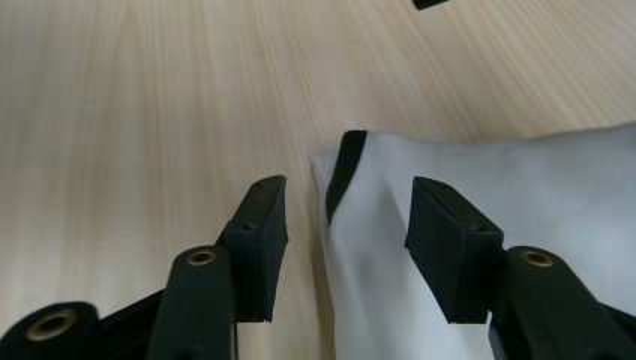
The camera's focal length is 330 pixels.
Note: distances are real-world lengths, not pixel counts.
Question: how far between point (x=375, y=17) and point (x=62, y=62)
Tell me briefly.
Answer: Around 0.165 meters.

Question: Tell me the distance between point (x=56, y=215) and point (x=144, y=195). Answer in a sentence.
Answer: It's about 0.032 meters.

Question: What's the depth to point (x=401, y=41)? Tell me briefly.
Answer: Approximately 0.183 meters.

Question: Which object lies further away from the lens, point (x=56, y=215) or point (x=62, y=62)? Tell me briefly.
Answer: Point (x=62, y=62), by depth.

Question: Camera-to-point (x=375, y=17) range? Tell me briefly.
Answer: 0.190 meters.

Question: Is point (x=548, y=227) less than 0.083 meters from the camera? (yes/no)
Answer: No.

